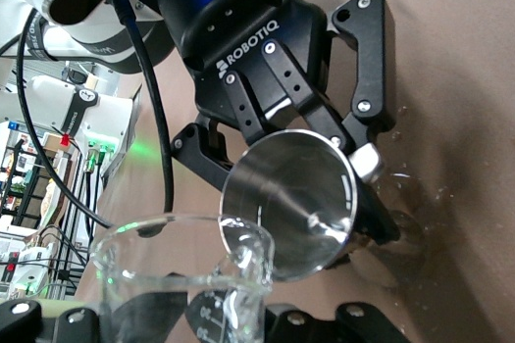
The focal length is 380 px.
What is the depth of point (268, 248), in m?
0.125
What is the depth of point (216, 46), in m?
0.204
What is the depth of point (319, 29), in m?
0.175
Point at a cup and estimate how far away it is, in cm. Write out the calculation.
Position in the image: (291, 203)
Endpoints: (252, 145), (338, 254)
Size in pixels = √((338 - 252)² + (254 - 145)²) = 139 px
True size ≈ 5.4 cm
Distance from the camera = focal length × true size / size in pixels = 380 × 5.4 / 139 = 14.8 cm
